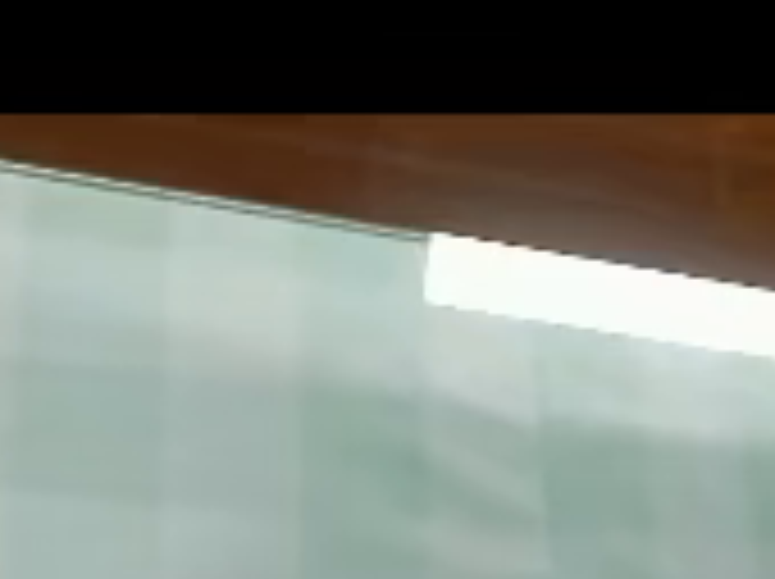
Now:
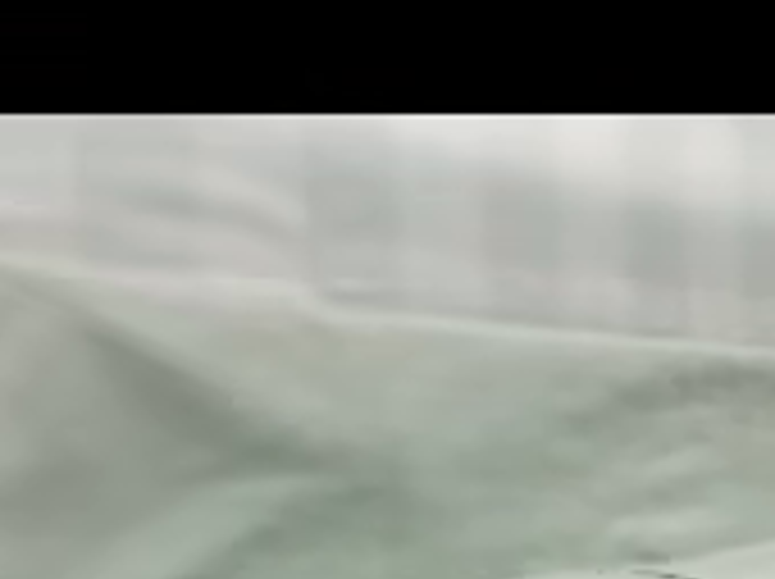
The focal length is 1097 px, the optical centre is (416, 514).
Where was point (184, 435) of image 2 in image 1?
out of view
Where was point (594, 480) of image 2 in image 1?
out of view
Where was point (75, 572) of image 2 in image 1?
out of view
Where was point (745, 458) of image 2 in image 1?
out of view
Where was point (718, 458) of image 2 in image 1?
out of view
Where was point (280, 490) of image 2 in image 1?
out of view
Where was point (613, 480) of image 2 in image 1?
out of view
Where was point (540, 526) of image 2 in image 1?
out of view
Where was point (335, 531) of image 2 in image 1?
out of view
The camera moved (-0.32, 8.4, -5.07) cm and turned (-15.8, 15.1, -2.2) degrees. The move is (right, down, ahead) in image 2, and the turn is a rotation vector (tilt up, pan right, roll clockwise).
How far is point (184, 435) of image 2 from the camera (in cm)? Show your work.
Same point in image 1: out of view, so can't triangulate
Depth by eye ≈ 33.3 cm
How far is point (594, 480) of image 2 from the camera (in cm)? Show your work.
Same point in image 1: out of view, so can't triangulate
Depth by eye ≈ 43.6 cm
